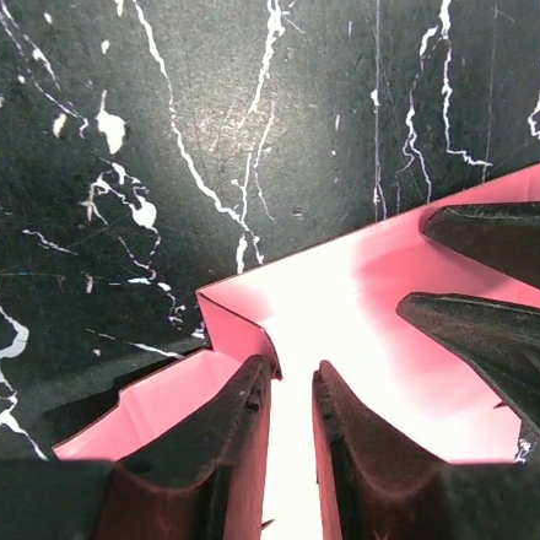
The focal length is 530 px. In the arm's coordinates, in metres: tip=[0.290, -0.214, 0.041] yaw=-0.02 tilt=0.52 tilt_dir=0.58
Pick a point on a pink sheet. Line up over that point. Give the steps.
Pink sheet: at (301, 312)
Where the gripper would land: (259, 320)
Offset right in the image ≈ 0.015 m
Offset up in the image ≈ -0.002 m
Image right, in the arm's axes = (cos(yaw), sin(yaw)) = (cos(-0.02), sin(-0.02)) = (1.000, -0.020)
Image up, in the arm's axes = (-sin(yaw), cos(yaw)) = (0.020, 1.000)
Move = offset right × image right + offset up × image up = 0.015 × (1.000, -0.020) + (-0.002) × (0.020, 1.000) = (0.015, -0.002) m
Target = tip + move = (0.290, -0.214) + (0.015, -0.002) = (0.305, -0.216) m
Distance to move = √(0.015² + (-0.002)²) = 0.015 m
Lined up before moving (within 0.02 m)? 0.015 < 0.02, so yes
